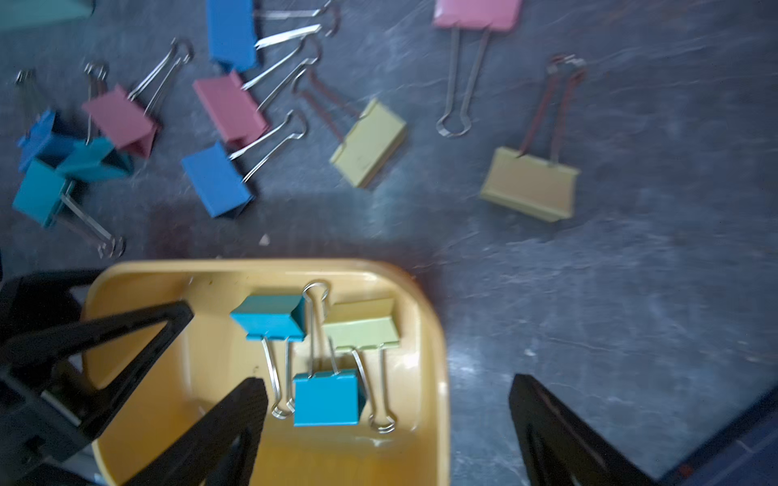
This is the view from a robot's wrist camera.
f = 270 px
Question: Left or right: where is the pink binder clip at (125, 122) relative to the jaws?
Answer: left

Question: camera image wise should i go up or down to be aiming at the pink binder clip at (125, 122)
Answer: up

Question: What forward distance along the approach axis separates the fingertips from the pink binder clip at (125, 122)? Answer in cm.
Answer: 18.2

